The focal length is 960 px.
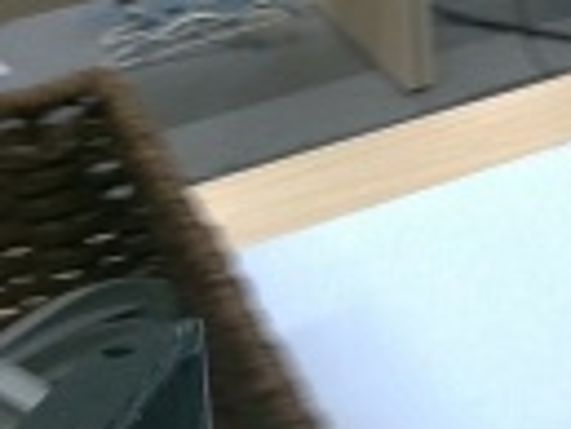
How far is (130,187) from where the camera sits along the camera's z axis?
1.157ft

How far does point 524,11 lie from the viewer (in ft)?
7.022

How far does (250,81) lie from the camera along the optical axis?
2112 mm

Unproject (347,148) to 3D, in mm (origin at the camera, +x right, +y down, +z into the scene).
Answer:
(38, -37, 559)

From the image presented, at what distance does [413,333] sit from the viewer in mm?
387

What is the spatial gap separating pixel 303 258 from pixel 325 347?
6.1 cm

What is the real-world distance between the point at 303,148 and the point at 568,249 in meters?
1.428

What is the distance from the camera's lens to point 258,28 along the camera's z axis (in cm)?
232.1

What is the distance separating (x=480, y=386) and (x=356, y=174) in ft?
0.646

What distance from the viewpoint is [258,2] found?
7.987 feet

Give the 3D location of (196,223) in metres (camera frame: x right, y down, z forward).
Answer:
(-0.021, 0.003, 0.253)

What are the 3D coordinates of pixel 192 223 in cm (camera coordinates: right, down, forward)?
(-2.2, 0.3, 25.4)

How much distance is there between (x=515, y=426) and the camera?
33.7 centimetres

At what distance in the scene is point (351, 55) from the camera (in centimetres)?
215.3

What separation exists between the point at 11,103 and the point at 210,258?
0.394 feet

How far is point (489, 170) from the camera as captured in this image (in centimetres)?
47.8

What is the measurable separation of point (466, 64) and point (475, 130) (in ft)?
4.915

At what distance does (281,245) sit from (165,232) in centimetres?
14.8
